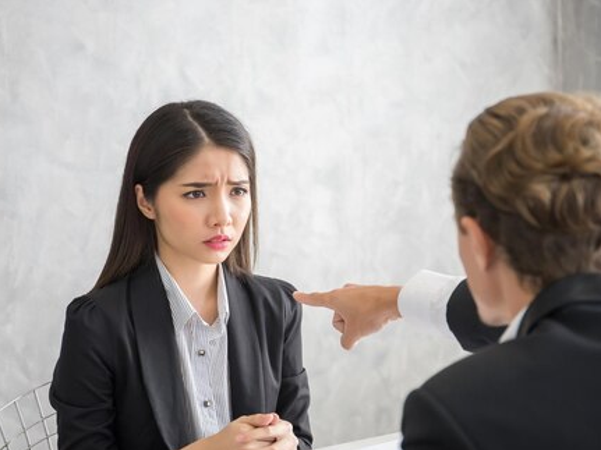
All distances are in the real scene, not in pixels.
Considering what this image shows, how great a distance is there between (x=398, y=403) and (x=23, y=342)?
1510mm

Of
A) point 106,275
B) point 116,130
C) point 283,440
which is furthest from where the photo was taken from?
point 116,130

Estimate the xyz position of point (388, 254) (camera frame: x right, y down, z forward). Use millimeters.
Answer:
(335, 112, 3631)

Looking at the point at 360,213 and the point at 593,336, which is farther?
the point at 360,213

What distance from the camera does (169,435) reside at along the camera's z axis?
6.50 feet

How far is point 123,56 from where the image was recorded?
119 inches

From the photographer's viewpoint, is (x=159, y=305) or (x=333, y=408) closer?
(x=159, y=305)

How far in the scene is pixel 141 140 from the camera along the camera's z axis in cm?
212

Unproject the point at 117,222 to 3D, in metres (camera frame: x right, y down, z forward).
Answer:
(-0.41, -0.01, 2.15)

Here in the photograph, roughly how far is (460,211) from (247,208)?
1064 millimetres

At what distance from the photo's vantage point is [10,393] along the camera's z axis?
2.89 metres

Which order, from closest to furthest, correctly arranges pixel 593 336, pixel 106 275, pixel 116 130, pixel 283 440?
pixel 593 336, pixel 283 440, pixel 106 275, pixel 116 130

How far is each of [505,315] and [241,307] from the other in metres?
1.07

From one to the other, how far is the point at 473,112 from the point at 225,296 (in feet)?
6.40

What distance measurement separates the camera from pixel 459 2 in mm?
3718

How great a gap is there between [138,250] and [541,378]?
1.35 metres

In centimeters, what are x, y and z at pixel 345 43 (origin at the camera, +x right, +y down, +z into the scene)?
(16, -66, 347)

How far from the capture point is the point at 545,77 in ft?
12.9

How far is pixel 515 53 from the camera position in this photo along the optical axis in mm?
3860

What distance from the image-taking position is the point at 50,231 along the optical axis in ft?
9.63

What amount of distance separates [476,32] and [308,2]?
2.51ft

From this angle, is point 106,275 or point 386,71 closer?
point 106,275

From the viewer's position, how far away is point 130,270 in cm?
214
